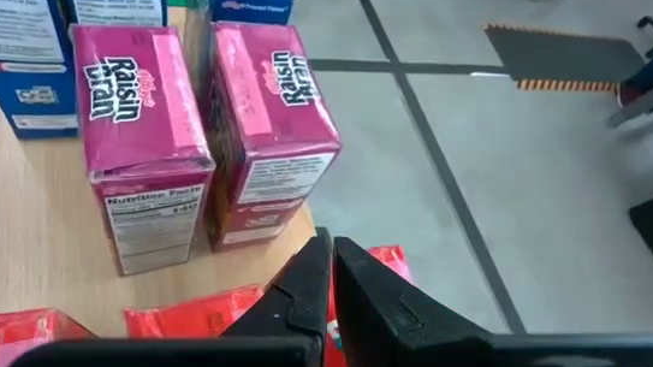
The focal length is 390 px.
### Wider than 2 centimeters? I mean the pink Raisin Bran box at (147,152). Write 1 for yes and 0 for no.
1

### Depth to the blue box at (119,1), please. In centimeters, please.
17.3 centimeters

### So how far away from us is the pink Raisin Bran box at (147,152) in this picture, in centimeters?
13.6 centimeters

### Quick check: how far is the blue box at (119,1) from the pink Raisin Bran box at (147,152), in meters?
0.084 meters

